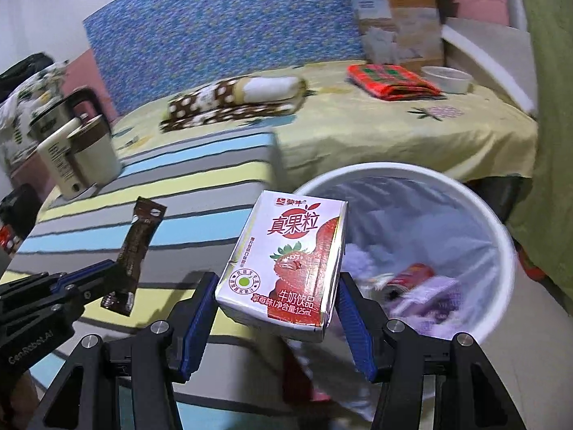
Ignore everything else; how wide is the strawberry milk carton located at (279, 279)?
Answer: 5 cm
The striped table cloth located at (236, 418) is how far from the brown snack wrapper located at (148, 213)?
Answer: 16 cm
